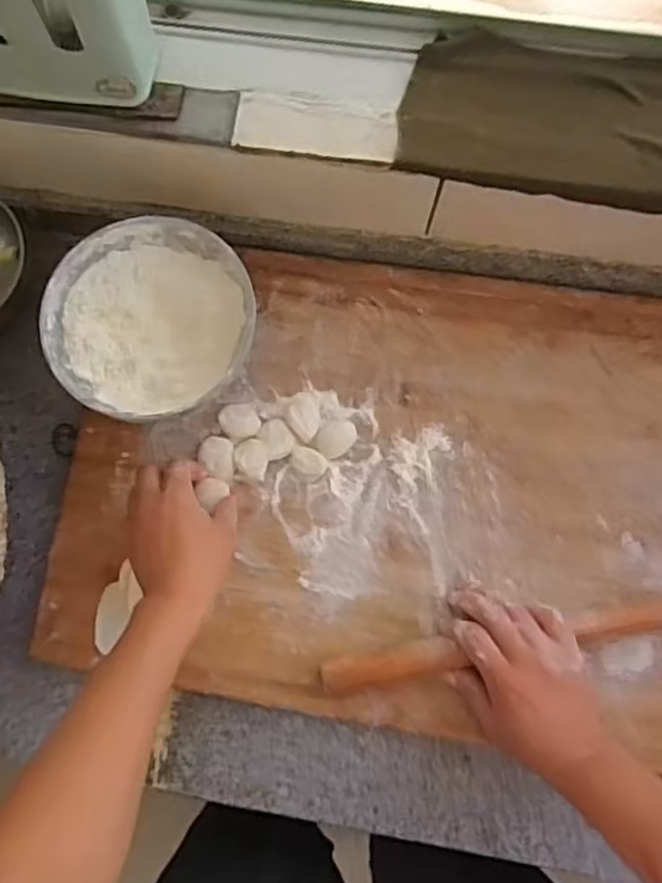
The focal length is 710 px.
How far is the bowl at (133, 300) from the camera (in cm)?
60.7
